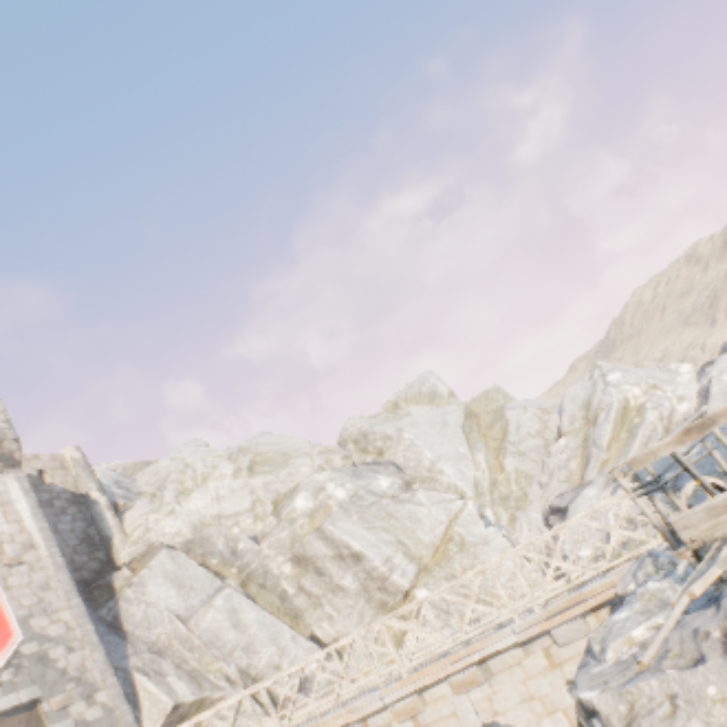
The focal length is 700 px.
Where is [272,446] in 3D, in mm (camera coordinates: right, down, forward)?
(-5115, 5067, 40938)

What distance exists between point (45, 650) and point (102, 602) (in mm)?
6367

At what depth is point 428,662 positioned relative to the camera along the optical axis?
43.8 ft

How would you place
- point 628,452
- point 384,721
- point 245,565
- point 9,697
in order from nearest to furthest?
point 384,721 < point 9,697 < point 628,452 < point 245,565

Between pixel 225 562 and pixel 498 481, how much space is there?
45.0 feet

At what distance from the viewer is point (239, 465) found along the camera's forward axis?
36.7 metres

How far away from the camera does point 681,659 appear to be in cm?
421

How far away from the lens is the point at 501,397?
147ft

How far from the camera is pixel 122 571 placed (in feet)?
97.2

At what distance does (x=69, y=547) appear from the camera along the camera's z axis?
2967 cm

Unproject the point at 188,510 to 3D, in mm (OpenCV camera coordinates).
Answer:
(-8200, 7195, 33570)

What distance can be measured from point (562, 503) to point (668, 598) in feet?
84.6

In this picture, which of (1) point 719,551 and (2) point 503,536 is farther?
(2) point 503,536

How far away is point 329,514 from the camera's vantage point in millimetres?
32614

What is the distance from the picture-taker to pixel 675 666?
4.19 m

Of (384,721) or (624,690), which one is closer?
(624,690)

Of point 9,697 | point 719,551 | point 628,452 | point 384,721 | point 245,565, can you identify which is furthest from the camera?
point 245,565

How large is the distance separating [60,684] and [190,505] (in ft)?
41.1

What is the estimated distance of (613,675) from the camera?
4.86m

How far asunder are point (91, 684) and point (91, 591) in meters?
6.63

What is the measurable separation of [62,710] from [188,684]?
5.24 m

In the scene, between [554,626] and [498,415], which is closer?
[554,626]

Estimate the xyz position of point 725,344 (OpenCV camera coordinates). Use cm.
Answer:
(2322, -97, 4396)
